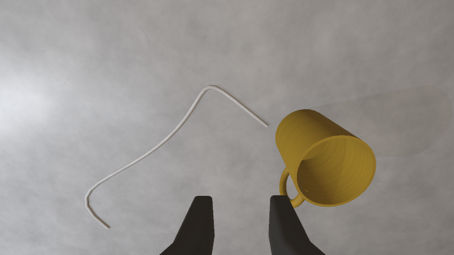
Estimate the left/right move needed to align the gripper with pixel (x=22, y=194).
Left 362 mm.
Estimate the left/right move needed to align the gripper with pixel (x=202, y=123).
Left 56 mm.
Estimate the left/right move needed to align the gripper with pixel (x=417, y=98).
Right 253 mm.
